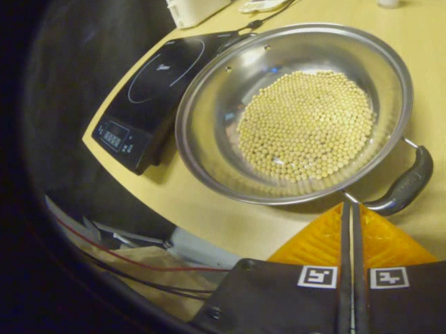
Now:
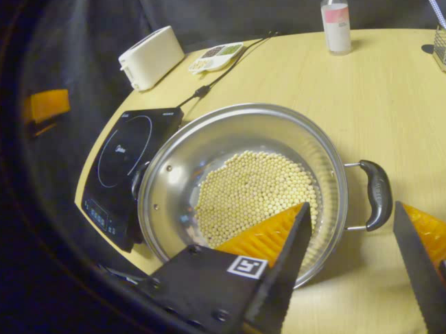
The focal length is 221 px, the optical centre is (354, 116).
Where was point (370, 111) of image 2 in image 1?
[416, 51]
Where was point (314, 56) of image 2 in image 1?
[363, 8]
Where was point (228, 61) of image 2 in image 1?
[280, 4]
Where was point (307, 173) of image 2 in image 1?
[360, 86]
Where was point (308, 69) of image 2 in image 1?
[359, 17]
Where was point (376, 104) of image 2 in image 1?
[421, 47]
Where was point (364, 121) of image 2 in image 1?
[411, 57]
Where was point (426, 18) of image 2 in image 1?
out of view
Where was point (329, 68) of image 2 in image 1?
[378, 19]
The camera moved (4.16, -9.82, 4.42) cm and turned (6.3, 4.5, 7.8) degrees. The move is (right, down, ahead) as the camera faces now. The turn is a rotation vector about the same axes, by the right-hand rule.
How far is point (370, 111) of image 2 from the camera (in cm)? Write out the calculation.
Same point in image 1: (416, 51)
Lens distortion: too large to triangulate
Depth by eye ≈ 36.8 cm
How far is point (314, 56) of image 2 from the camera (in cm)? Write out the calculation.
Same point in image 1: (363, 8)
Lens distortion: too large to triangulate
Depth by eye ≈ 52.3 cm
